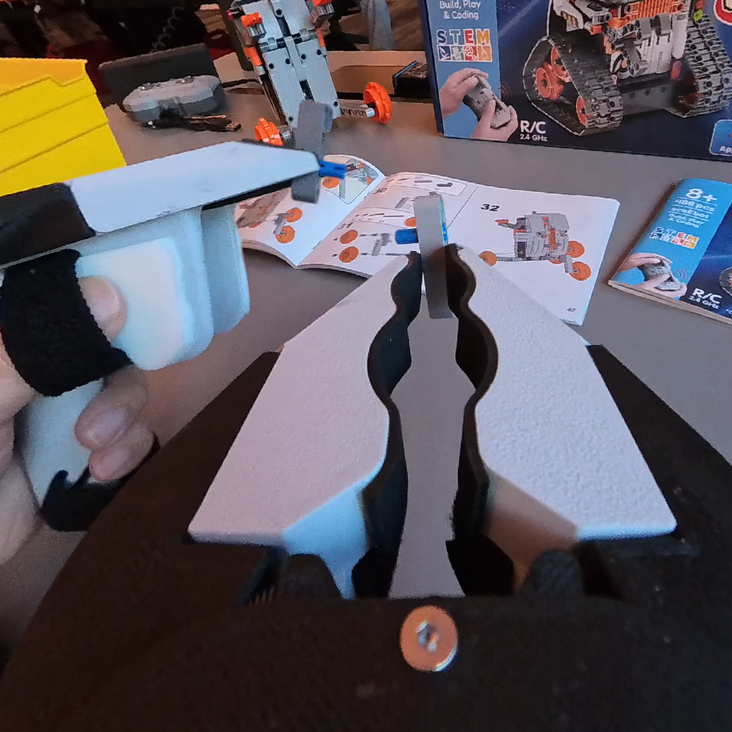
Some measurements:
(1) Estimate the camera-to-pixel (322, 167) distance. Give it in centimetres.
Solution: 15.5
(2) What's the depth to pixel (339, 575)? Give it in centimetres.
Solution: 8.1
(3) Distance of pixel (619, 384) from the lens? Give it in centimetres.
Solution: 8.3
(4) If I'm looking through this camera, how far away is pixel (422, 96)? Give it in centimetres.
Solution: 52.7
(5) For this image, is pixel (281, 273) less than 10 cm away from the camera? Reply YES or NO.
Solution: NO
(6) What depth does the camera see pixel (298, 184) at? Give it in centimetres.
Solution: 15.6
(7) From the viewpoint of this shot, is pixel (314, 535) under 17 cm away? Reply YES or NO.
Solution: YES
